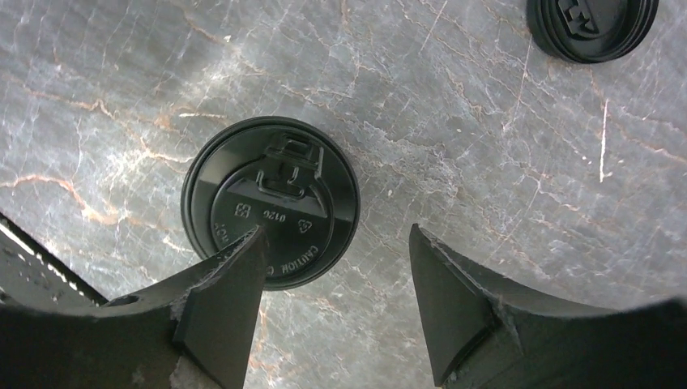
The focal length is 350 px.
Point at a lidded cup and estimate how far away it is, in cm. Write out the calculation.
Pixel: (270, 203)
Opposite edges: (195, 159), (351, 240)
Span in pixels = sqrt((351 - 195)**2 + (240 - 159)**2) = 176 px
Physical span ~ 8.6 cm
Depth = focal length * physical span / span in pixels = 350 * 8.6 / 176 = 17.1 cm
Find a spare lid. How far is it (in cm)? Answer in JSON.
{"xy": [590, 24], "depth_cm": 25.7}
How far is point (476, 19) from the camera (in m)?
0.268
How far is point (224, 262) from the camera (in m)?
0.102
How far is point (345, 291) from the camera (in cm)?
29.7
